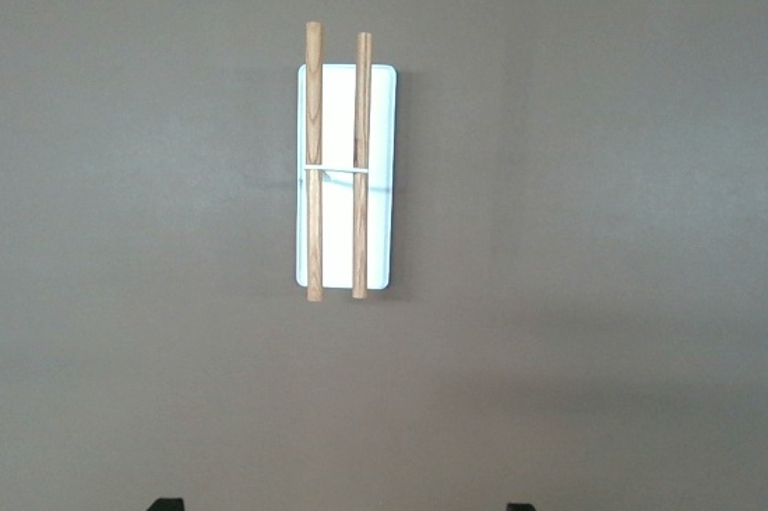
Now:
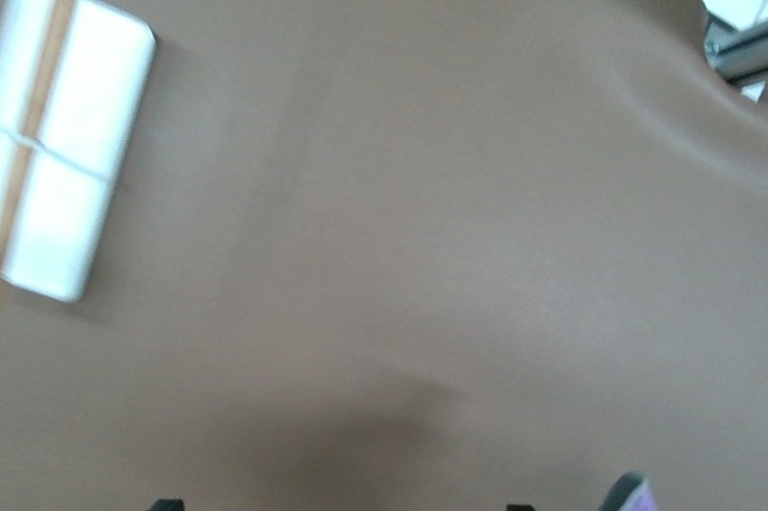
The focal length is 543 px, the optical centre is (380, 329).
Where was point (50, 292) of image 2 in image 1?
[373, 285]
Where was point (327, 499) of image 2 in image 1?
[617, 395]
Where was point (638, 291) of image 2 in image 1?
out of view
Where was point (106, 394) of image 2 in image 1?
[424, 353]
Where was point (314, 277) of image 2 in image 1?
[560, 214]
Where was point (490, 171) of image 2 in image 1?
[687, 75]
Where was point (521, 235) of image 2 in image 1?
[731, 120]
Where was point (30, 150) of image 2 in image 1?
[364, 175]
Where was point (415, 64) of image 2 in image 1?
[597, 12]
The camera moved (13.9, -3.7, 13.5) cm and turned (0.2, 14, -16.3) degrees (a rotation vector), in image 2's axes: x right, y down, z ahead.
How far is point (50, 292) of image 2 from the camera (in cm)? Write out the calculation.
In image 1: (373, 285)
Lens distortion: small
Corrected for the turn = (373, 285) rotated by (-0.2, -14, 16.3) degrees = (252, 266)
Disparity in x = 252 - 50 = 202 px
Pixels from centre = 252 - 380 = -128 px
Depth = (focal length · move right - pixels from centre · move ahead) / disparity = (543 · 13.9 - (-128) · 13.5) / 202 = (7547.7 - (-1728)) / 202 = 9275.7 / 202 = 45.9 cm
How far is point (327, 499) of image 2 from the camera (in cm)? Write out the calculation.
In image 1: (617, 395)
Lens distortion: small
Corrected for the turn = (617, 395) rotated by (-0.2, -14, 16.3) degrees = (448, 434)
Disparity in x = 448 - 327 = 121 px
Pixels from centre = 448 - 380 = 68 px
Depth = (focal length · move right - pixels from centre · move ahead) / disparity = (543 · 13.9 - 68 · 13.5) / 121 = (7547.7 - 918) / 121 = 6629.7 / 121 = 54.8 cm
